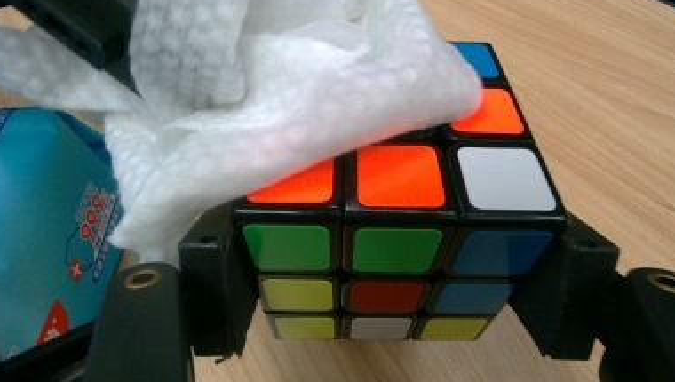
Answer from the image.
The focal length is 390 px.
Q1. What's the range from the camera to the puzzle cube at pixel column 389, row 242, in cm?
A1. The depth is 7.2 cm.

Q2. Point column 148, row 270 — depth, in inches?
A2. Its depth is about 2.6 in.

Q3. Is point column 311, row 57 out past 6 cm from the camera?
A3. yes

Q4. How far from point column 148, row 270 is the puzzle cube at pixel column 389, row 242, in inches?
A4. Around 1.7 in, point to point.

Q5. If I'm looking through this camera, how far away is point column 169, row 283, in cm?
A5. It's roughly 6.4 cm from the lens.

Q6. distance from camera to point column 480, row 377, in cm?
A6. I'd say 14.1 cm.

